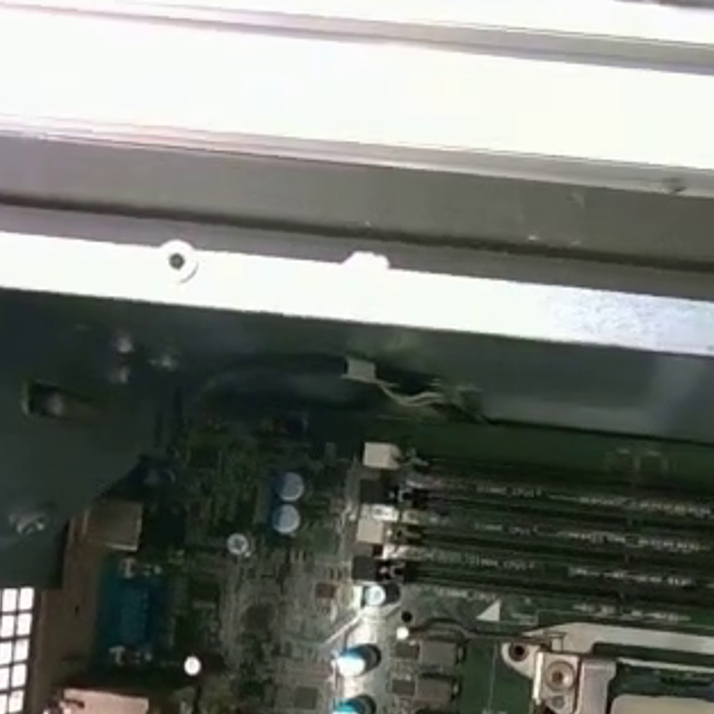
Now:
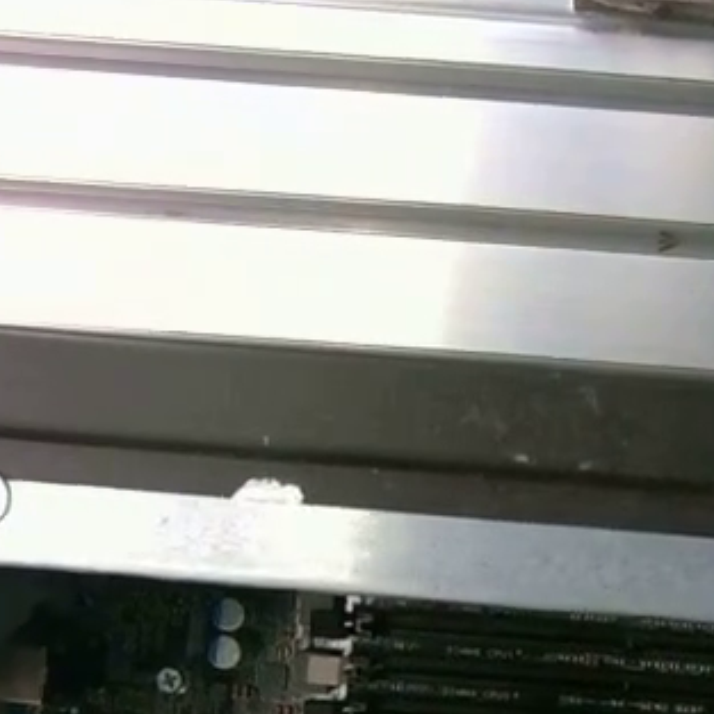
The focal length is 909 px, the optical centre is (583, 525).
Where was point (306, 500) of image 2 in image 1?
[393, 266]
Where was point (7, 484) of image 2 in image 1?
[196, 253]
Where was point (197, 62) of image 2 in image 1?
[271, 22]
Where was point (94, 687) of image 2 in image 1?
[175, 549]
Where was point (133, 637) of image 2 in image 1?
[208, 507]
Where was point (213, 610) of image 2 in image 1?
[277, 483]
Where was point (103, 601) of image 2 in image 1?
[184, 476]
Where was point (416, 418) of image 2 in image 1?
[464, 213]
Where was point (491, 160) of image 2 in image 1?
[524, 112]
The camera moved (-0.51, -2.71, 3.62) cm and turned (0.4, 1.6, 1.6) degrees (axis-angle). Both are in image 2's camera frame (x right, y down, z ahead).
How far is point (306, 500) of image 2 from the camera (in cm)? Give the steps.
In image 1: (393, 266)
Lens distortion: small
Corrected for the turn = (393, 266) rotated by (-0.4, -1.6, -1.6) degrees = (360, 277)
Parallax in y = 277 - 500 = -223 px
Pixels from centre = 277 - 525 = -248 px
Depth = (focal length · move down - pixels from centre · move ahead) / parallax = (909 · (-2.71) - (-248) · 3.62) / (-223) = (-2463.39 - (-897.76)) / (-223) = -1565.63 / (-223) = 7.0 cm
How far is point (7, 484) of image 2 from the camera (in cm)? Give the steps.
In image 1: (196, 253)
Lens distortion: small
Corrected for the turn = (196, 253) rotated by (-0.4, -1.6, -1.6) degrees = (159, 268)
Parallax in y = 268 - 484 = -216 px
Pixels from centre = 268 - 525 = -257 px
Depth = (focal length · move down - pixels from centre · move ahead) / parallax = (909 · (-2.71) - (-257) · 3.62) / (-216) = (-2463.39 - (-930.34)) / (-216) = -1533.05 / (-216) = 7.1 cm
